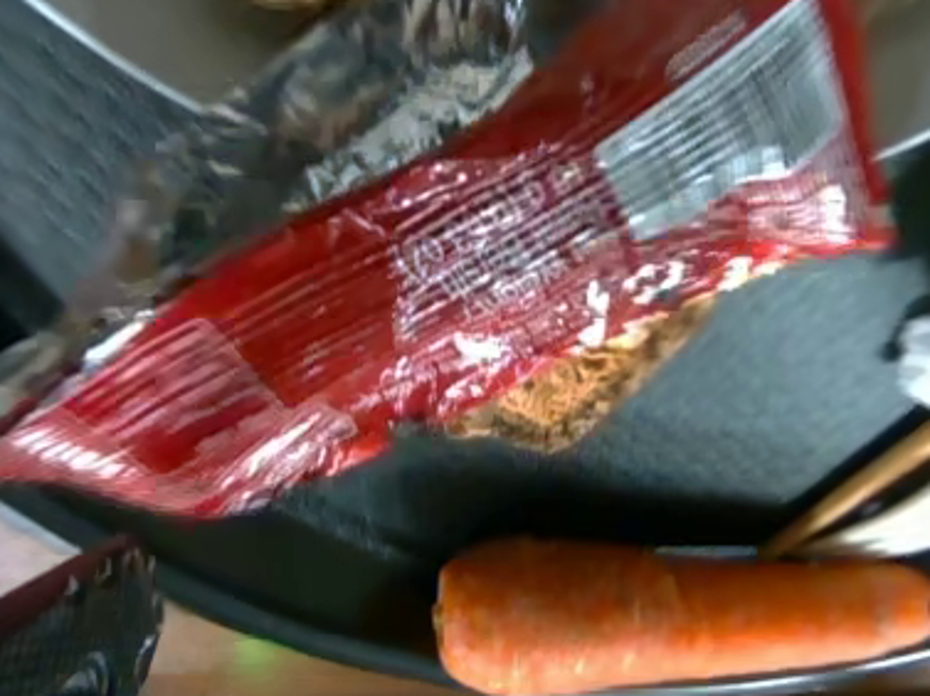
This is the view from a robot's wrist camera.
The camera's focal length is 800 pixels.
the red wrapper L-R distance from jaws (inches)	0.5 right
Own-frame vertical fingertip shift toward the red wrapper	up
